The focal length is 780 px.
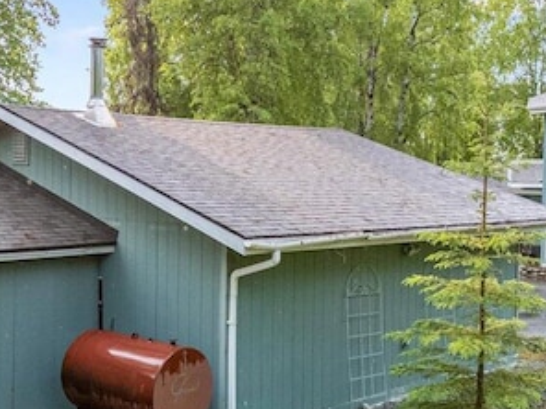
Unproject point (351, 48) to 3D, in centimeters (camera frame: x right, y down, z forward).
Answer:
(215, -432, 2187)

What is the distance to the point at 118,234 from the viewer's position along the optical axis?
912 cm

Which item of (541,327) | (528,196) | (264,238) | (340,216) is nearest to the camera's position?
(264,238)

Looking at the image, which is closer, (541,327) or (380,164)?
(380,164)

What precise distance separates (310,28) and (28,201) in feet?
44.2

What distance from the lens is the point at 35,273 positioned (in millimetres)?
8579

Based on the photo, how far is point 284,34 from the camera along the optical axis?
21065mm

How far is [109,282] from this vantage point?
9215 millimetres

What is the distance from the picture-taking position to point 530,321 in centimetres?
1825

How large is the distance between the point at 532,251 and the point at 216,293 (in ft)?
69.9

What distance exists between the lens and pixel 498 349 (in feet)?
23.4

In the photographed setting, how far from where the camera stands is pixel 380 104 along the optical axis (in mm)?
22992

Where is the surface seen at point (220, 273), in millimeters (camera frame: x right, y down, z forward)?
(-556, 726, 8103)

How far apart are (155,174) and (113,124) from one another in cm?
217

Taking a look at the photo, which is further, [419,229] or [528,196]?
[528,196]

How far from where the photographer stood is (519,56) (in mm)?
38686

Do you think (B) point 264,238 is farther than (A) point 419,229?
No

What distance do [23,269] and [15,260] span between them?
0.20m

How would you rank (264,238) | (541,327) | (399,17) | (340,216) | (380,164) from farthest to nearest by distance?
(399,17), (541,327), (380,164), (340,216), (264,238)

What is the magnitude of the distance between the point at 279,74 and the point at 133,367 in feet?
48.8

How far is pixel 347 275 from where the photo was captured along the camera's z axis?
9.82 m

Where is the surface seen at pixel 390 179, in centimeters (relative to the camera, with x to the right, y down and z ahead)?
(184, -39, 1248)

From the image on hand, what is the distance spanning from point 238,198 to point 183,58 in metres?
14.1
